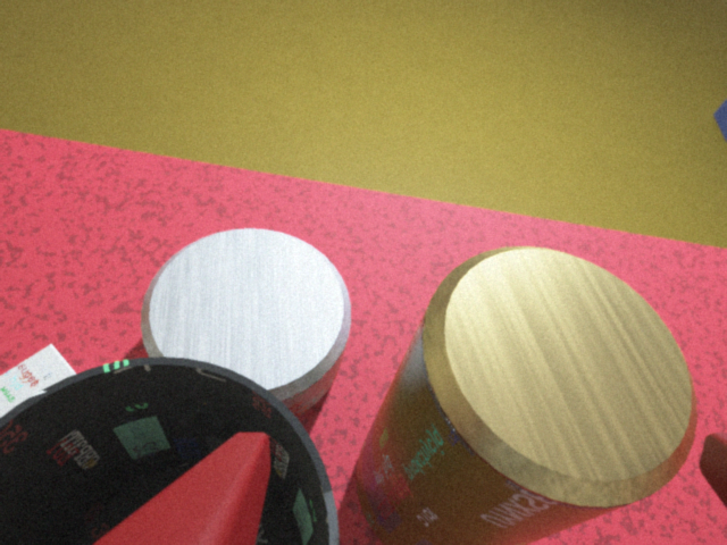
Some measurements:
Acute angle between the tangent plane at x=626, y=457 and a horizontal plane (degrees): 0
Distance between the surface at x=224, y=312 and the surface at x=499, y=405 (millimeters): 132
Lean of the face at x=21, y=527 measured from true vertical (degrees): 2
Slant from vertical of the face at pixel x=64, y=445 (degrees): 2
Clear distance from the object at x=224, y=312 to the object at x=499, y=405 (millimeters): 25
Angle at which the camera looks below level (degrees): 54
